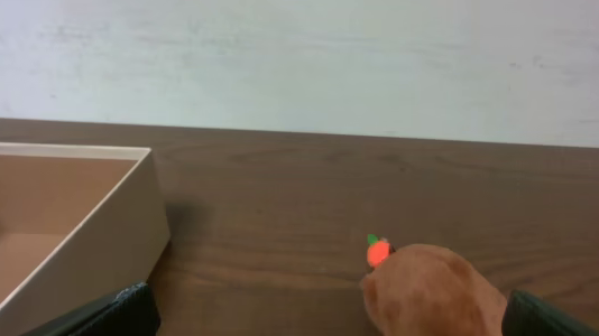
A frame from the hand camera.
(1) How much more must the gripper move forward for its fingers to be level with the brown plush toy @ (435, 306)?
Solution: 9.2 cm ahead.
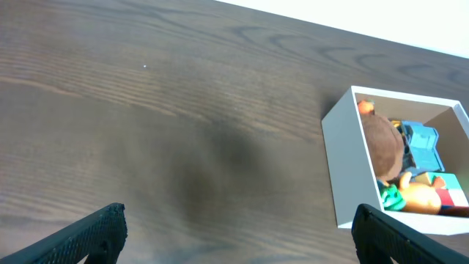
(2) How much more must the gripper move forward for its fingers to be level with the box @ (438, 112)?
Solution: 29.2 cm ahead.
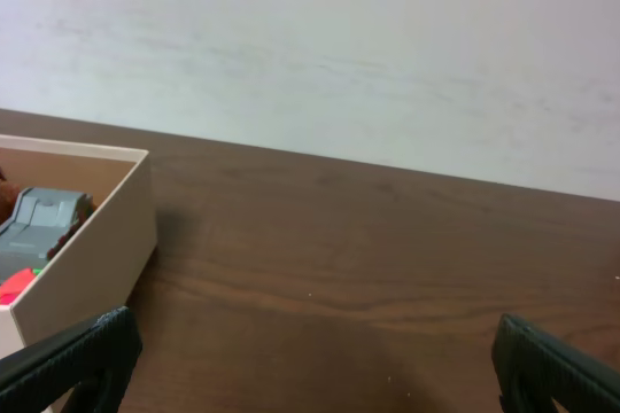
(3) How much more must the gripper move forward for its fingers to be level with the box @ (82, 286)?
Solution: 11.2 cm ahead.
